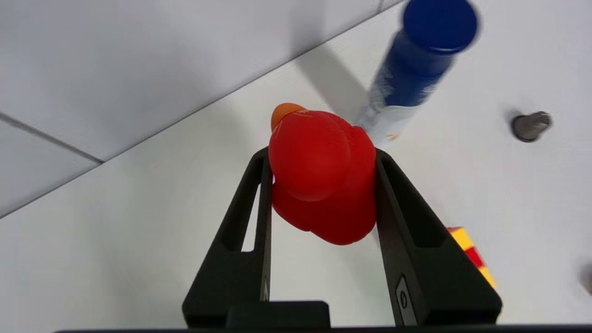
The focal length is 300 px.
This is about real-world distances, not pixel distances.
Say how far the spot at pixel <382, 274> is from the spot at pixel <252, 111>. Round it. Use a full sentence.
The segment joining the spot at pixel <382, 274> and the spot at pixel <252, 111> has a length of 24 cm.
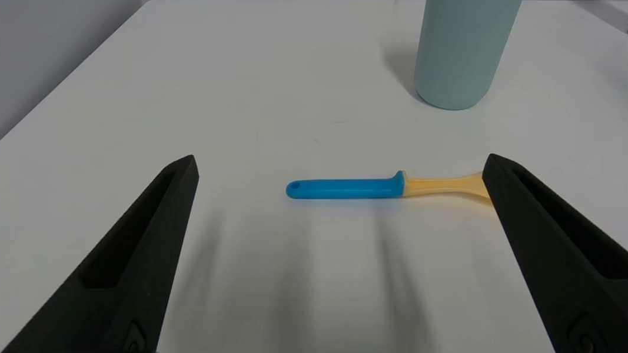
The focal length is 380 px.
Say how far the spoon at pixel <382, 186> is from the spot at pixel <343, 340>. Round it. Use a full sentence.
The segment joining the spoon at pixel <382, 186> and the spot at pixel <343, 340> has a length of 10 cm.
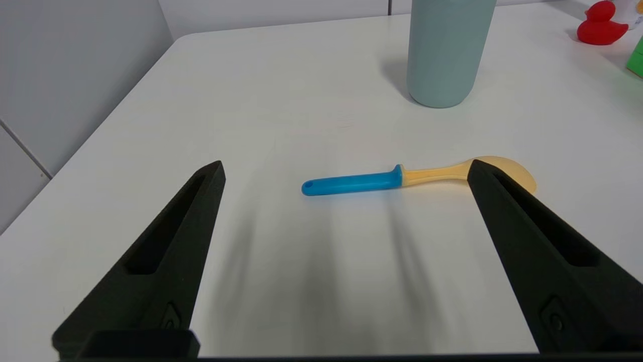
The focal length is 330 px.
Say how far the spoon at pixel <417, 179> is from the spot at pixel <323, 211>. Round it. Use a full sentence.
The segment joining the spoon at pixel <417, 179> and the spot at pixel <323, 211> has a length of 7 cm.
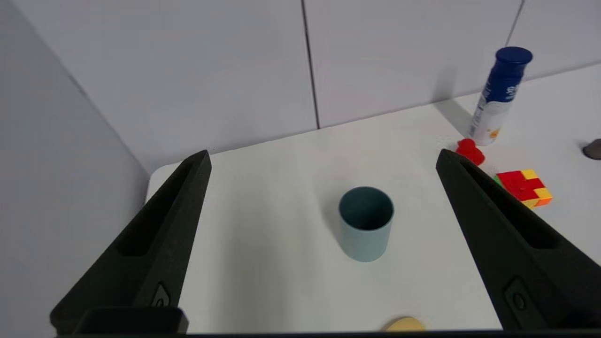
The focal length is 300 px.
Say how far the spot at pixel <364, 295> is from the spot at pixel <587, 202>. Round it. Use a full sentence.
The segment joining the spot at pixel <364, 295> and the spot at pixel <587, 202> has a length of 38 cm.
